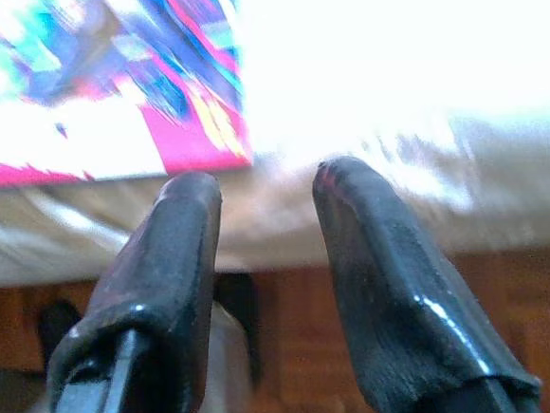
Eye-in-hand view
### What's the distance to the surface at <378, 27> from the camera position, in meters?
0.196 m from the camera.

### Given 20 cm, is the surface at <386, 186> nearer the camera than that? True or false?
true

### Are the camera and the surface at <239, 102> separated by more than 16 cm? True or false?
true

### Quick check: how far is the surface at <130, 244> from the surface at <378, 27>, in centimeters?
That's roughly 18.2 cm.

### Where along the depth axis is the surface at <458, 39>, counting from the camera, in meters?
The surface at <458, 39> sits about 0.193 m away.

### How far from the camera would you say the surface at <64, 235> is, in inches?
Roughly 10.9 in.

